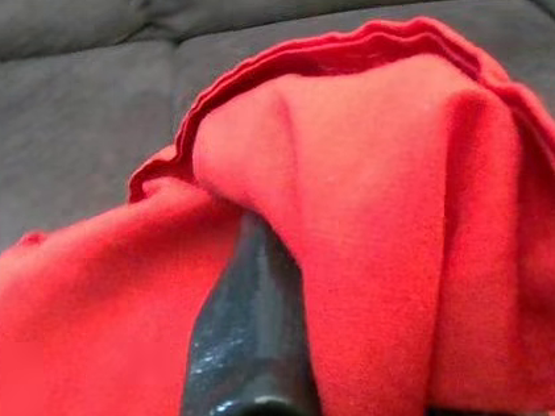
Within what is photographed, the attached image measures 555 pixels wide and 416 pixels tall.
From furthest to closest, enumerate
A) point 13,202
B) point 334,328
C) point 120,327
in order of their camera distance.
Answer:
point 13,202
point 120,327
point 334,328

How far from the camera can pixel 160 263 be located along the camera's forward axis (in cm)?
9.9

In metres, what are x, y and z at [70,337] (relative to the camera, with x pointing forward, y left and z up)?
(0.097, 0.039, -0.024)

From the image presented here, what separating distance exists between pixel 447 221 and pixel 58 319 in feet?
0.24

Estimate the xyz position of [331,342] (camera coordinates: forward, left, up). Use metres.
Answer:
(0.055, -0.006, -0.014)

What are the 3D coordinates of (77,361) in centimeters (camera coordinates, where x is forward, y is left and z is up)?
(9.5, 3.7, -2.8)

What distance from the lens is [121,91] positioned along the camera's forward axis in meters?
0.56

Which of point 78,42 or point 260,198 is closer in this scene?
point 260,198

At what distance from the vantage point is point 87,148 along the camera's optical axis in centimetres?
48.3

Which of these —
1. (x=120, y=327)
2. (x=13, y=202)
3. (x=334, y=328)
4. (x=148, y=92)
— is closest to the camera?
(x=334, y=328)

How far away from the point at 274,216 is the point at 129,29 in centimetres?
66.4

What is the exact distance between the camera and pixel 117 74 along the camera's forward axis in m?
0.60

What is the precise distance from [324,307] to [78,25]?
668 mm

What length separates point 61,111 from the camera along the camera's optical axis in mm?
531

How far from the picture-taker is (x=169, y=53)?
0.65 metres

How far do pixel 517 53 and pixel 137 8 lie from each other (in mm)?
443

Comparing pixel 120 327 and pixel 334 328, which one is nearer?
pixel 334 328

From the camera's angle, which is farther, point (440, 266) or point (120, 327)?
point (120, 327)

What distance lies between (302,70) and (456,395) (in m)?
0.05

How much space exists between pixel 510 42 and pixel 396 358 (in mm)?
631

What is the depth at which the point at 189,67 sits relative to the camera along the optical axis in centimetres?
60.8

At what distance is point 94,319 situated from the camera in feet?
0.32

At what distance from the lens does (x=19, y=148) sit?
1.580 ft
